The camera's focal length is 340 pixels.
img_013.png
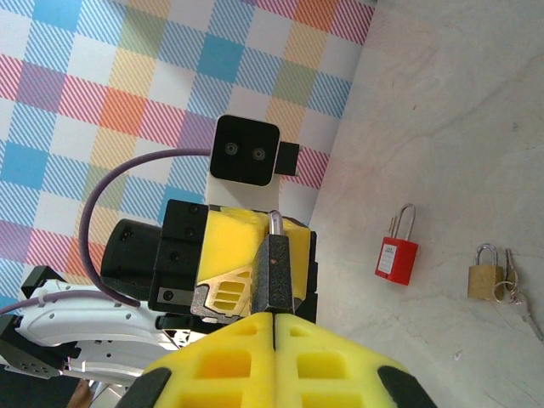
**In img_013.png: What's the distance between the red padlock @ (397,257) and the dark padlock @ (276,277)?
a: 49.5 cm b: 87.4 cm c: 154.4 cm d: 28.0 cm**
d

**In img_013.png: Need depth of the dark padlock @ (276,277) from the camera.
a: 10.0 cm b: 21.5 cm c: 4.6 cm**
a

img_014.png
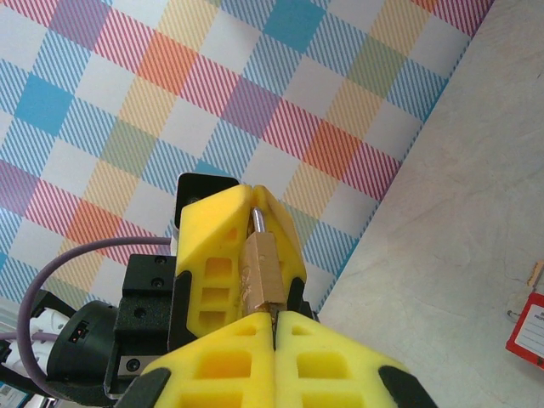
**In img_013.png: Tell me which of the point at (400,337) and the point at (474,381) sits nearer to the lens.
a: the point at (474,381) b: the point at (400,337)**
a

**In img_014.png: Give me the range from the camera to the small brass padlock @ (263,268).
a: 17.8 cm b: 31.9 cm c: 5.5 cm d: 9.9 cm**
d

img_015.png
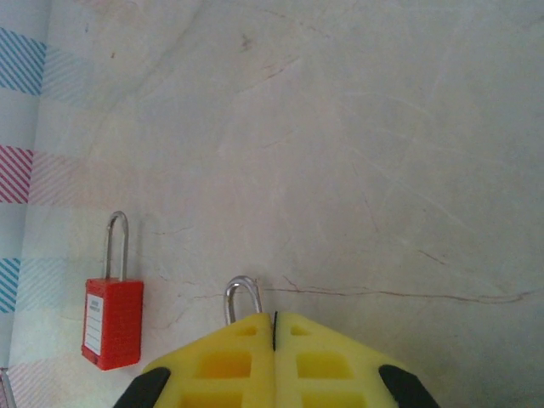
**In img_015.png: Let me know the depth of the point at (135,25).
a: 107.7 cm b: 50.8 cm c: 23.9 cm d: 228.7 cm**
c

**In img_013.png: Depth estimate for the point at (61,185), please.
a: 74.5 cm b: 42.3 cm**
a

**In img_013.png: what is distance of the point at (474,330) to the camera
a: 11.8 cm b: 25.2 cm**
b

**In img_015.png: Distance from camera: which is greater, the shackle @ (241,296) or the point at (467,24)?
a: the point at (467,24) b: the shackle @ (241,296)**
b

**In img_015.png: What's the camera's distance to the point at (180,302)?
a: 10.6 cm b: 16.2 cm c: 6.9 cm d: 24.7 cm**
b

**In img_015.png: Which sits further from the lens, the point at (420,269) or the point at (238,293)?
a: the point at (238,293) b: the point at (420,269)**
a

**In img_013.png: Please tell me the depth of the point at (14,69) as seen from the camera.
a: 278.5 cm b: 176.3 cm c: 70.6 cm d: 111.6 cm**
c

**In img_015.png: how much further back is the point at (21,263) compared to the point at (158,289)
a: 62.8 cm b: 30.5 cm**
b

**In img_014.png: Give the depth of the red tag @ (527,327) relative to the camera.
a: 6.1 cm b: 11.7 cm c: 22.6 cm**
c

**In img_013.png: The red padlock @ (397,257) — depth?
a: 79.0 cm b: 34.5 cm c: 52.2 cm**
b

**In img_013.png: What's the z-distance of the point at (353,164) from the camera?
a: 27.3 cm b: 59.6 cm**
b

